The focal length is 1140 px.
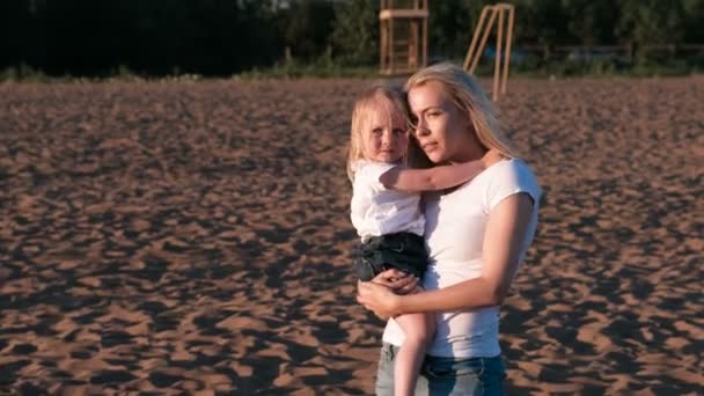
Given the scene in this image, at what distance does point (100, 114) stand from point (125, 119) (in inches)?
42.6

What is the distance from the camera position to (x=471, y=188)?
2.06m

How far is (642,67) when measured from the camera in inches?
1273

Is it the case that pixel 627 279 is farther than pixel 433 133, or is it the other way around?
pixel 627 279

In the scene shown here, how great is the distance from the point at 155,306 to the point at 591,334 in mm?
2190

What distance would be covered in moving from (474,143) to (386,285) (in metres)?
0.31

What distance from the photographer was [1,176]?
10625mm

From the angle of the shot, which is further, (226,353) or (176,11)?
(176,11)

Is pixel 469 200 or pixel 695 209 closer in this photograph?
pixel 469 200

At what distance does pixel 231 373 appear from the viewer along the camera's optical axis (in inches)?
181

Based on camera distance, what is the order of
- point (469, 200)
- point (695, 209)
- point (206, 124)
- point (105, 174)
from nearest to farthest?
point (469, 200) → point (695, 209) → point (105, 174) → point (206, 124)

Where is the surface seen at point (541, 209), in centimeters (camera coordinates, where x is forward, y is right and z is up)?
(887, 148, -9)

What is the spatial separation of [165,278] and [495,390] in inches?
180

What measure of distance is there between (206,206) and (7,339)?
13.0 feet

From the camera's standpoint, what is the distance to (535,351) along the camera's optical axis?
194 inches

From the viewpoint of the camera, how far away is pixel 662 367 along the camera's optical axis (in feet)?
15.4

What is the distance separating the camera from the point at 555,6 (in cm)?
4862

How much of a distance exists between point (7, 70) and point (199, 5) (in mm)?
9648

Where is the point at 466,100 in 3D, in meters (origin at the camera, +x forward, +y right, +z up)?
(2.06, 0.21, 0.18)

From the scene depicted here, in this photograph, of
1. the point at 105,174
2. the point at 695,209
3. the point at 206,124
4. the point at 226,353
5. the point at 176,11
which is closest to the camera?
the point at 226,353

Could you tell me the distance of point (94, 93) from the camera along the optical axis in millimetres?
21938

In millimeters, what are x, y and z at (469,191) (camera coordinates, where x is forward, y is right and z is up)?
(2068, 214, 12)

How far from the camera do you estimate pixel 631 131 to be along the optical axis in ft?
47.3
